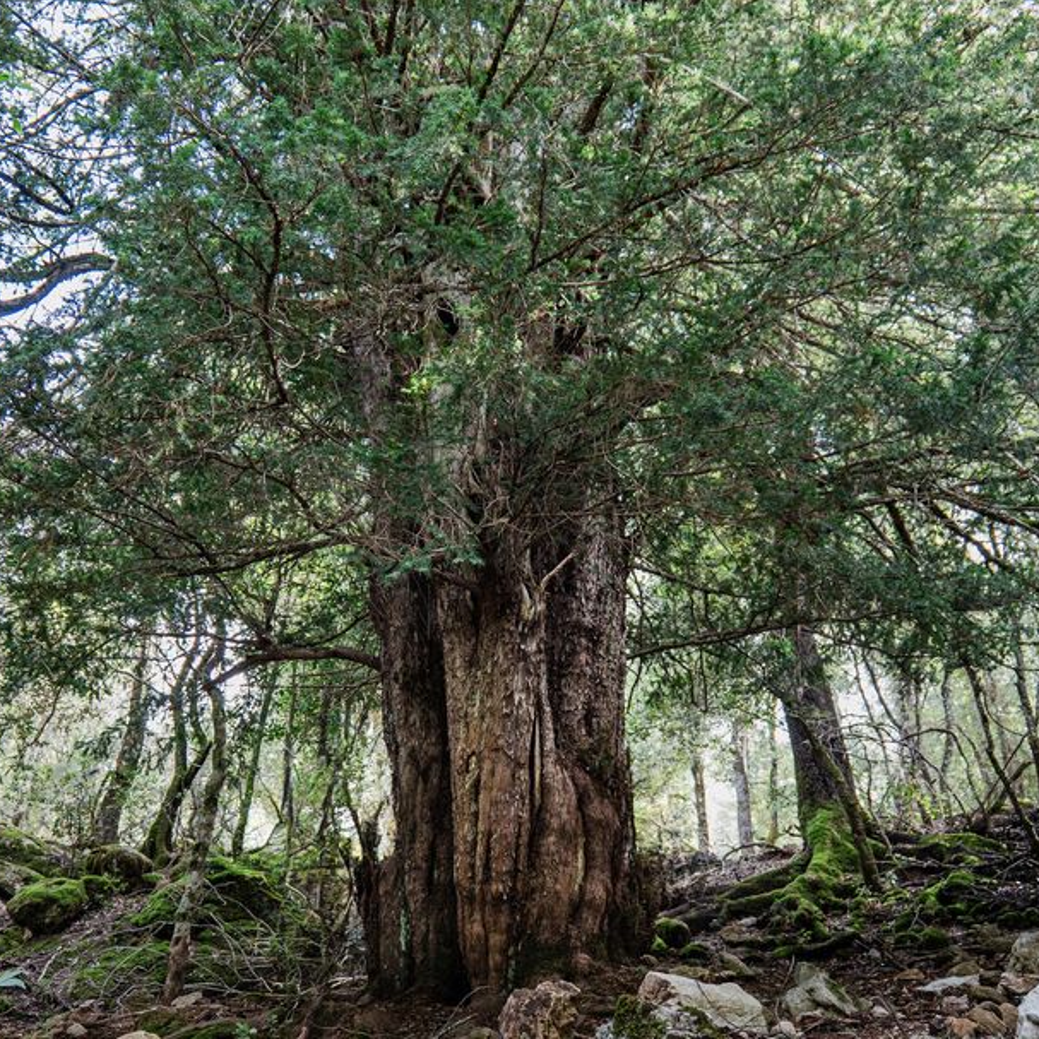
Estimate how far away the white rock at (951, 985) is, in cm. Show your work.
Opposite edges: (914, 990), (979, 977)
Actual size ≈ 33.9 cm
Size in pixels = √((979 − 914)² + (990 − 977)²) = 66 px
Focal length ≈ 980 px
Depth = focal length × actual size ÷ size in pixels = 980 × 33.9 ÷ 66 = 503.4 cm
